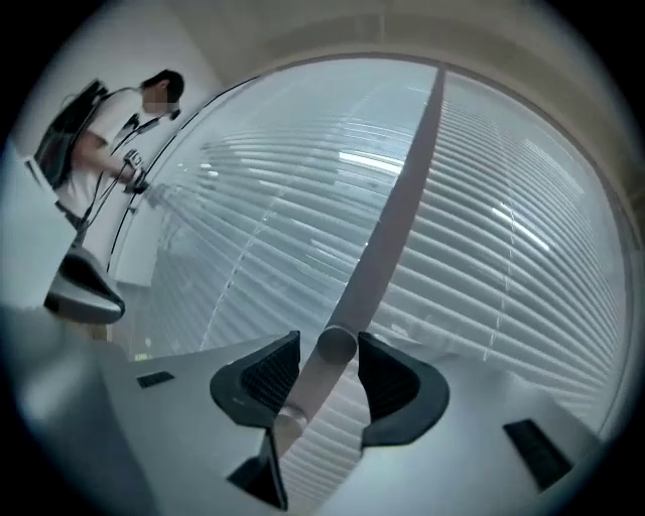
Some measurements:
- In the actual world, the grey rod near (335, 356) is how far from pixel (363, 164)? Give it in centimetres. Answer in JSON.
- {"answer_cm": 23.2}
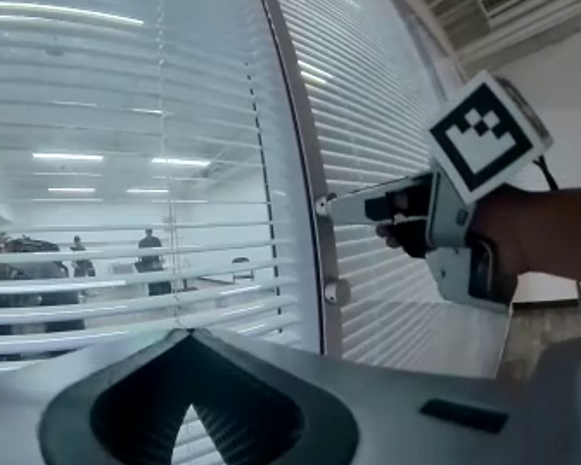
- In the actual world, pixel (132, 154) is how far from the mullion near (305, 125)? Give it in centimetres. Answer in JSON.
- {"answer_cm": 21.2}
